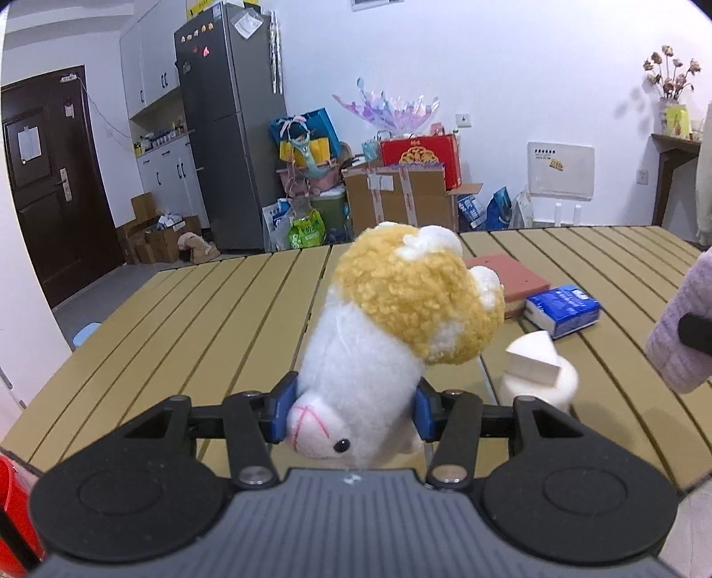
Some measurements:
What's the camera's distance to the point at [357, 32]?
1.67 m
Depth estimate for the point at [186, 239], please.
2.24 m
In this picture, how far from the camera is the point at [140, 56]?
2.01 m
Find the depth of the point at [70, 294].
2.25 m
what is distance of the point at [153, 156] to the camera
2.55 m
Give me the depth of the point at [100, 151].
2.27 m
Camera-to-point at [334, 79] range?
1.91 m
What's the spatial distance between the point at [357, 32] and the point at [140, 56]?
2.14 m
